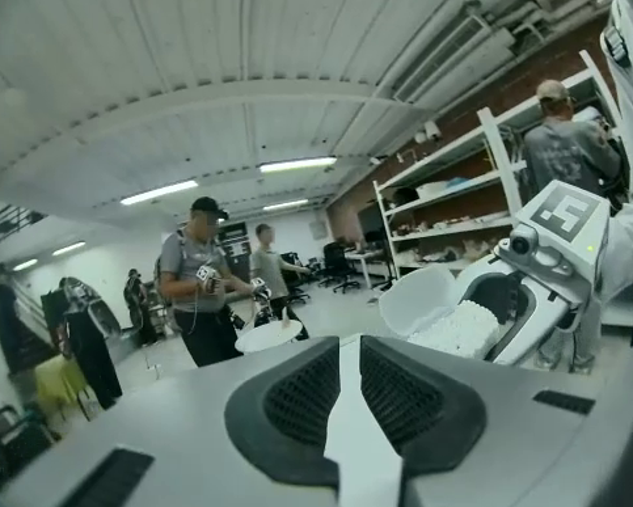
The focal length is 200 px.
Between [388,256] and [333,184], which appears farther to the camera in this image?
[333,184]

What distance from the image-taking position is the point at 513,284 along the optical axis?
0.141 m

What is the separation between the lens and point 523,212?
5.46 inches

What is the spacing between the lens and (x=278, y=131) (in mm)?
2699

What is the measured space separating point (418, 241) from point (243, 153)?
3.425m

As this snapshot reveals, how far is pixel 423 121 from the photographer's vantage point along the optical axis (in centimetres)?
256.3

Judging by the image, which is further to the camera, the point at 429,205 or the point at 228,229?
the point at 228,229

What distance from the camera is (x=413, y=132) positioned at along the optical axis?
2.896 m

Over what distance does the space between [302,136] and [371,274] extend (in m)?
4.124

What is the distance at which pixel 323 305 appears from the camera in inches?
169.63

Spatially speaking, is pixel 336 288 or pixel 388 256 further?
pixel 336 288

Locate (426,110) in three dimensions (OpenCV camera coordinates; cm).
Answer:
(166.0, -225.2, 238.4)

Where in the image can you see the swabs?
[458,329]

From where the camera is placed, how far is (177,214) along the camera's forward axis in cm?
476.6

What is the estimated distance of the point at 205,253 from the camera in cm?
138.5

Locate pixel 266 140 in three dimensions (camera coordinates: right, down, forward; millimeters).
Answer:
(-827, -1747, 2881)

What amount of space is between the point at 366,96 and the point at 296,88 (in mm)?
850

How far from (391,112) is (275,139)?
6.178ft
